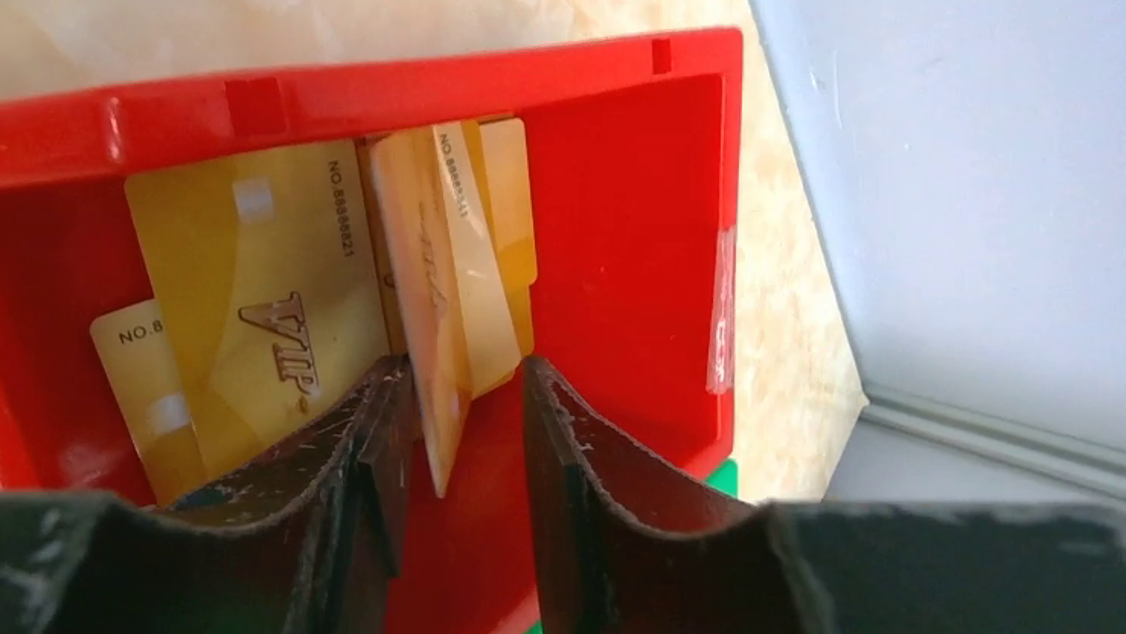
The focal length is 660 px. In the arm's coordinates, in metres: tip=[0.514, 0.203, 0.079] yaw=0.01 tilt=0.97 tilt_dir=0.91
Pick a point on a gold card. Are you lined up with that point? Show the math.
Gold card: at (127, 333)
Where the gripper would land if lowered straight down: (361, 333)
Error right in the picture ≈ -0.057 m
Error up in the picture ≈ 0.009 m
Picture right, in the arm's axes = (cos(yaw), sin(yaw)) = (cos(0.01), sin(0.01)) = (1.000, 0.010)
Picture up, in the arm's axes = (-sin(yaw), cos(yaw)) = (-0.010, 1.000)
Move = error right · picture right + error up · picture up = -0.057 · (1.000, 0.010) + 0.009 · (-0.010, 1.000) = (-0.057, 0.008) m
New position = tip + move = (0.514, 0.203) + (-0.057, 0.008) = (0.457, 0.211) m
Length of the move = √((-0.057)² + 0.008²) = 0.058 m
Lined up (within 0.02 m)? 0.058 ≥ 0.02, so no
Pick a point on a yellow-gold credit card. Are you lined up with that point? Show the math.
Yellow-gold credit card: at (249, 218)
Where the gripper would land if lowered straight down: (361, 333)
Error right in the picture ≈ -0.031 m
Error up in the picture ≈ 0.032 m
Picture right, in the arm's axes = (cos(yaw), sin(yaw)) = (cos(0.01), sin(0.01)) = (1.000, 0.010)
Picture up, in the arm's axes = (-sin(yaw), cos(yaw)) = (-0.010, 1.000)
Move = error right · picture right + error up · picture up = -0.031 · (1.000, 0.010) + 0.032 · (-0.010, 1.000) = (-0.031, 0.032) m
New position = tip + move = (0.514, 0.203) + (-0.031, 0.032) = (0.483, 0.235) m
Length of the move = √((-0.031)² + 0.032²) = 0.045 m
Lined up (within 0.02 m)? 0.045 ≥ 0.02, so no
